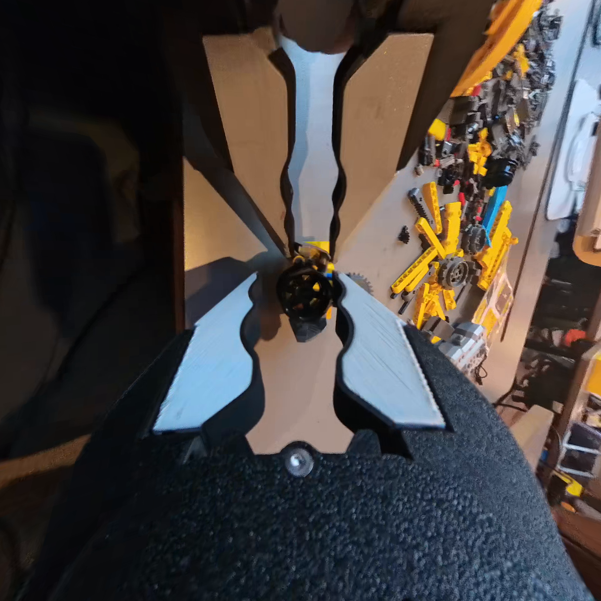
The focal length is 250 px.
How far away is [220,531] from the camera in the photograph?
4.2 cm

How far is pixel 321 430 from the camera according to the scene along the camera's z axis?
248 millimetres

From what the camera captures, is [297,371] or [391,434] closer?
[391,434]

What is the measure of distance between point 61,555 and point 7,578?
0.797 feet

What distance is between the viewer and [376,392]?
71 mm

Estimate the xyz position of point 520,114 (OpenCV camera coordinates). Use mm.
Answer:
(253, -214, 289)

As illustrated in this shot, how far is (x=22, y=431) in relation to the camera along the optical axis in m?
0.199

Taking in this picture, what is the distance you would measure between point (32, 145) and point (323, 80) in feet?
0.630

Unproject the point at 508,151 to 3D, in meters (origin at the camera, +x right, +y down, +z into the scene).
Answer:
(0.269, -0.193, 0.326)

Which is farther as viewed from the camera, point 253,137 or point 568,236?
point 568,236

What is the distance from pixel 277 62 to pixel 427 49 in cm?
4.6

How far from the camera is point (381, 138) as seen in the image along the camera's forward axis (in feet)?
0.308

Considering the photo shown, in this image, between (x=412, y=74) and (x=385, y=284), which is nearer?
(x=412, y=74)

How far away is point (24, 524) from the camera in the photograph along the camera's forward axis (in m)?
0.369

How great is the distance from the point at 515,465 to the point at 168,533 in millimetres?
70

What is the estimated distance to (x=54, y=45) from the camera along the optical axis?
159 millimetres

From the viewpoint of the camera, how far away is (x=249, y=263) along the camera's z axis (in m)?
0.167
